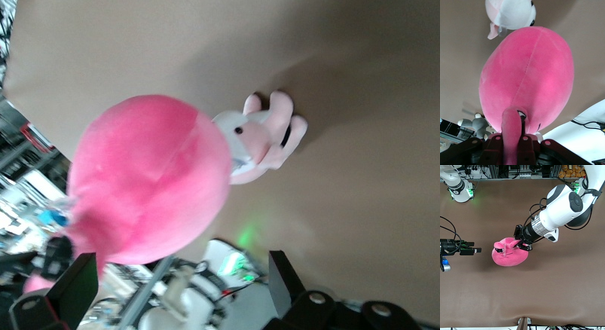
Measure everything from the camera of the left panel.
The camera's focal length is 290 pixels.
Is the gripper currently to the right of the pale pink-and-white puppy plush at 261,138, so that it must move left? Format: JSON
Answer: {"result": false}
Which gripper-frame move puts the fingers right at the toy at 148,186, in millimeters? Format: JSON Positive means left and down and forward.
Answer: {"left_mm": 42, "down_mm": -9, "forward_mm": 129}
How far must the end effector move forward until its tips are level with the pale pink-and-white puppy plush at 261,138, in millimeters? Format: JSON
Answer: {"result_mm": 258}
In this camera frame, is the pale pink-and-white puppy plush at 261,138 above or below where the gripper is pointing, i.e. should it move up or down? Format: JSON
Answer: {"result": "up"}
